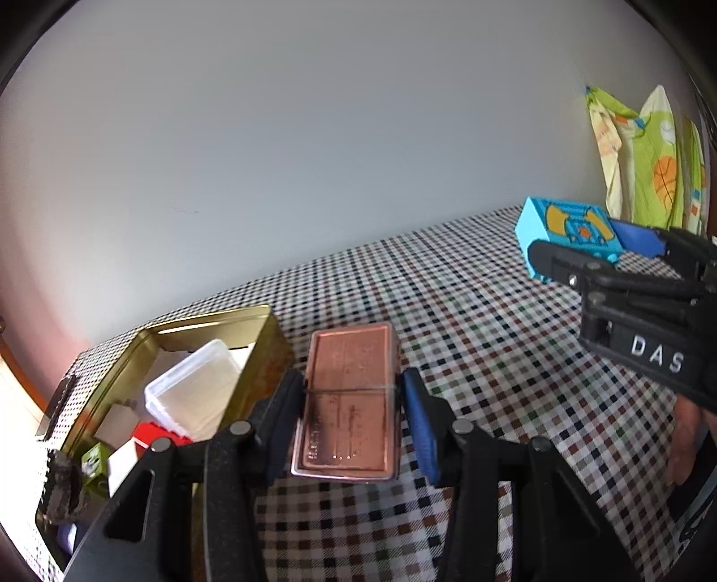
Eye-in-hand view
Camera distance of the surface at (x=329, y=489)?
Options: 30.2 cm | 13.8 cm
13.8 cm

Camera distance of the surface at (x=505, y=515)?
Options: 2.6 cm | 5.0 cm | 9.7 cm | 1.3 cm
9.7 cm

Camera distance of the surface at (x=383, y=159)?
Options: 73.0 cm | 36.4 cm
36.4 cm

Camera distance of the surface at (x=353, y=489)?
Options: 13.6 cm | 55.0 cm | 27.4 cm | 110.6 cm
13.6 cm

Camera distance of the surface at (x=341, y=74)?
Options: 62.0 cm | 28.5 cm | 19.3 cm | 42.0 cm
28.5 cm

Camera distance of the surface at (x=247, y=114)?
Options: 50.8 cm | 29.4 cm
29.4 cm

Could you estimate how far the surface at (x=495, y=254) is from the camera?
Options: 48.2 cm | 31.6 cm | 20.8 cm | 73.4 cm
31.6 cm

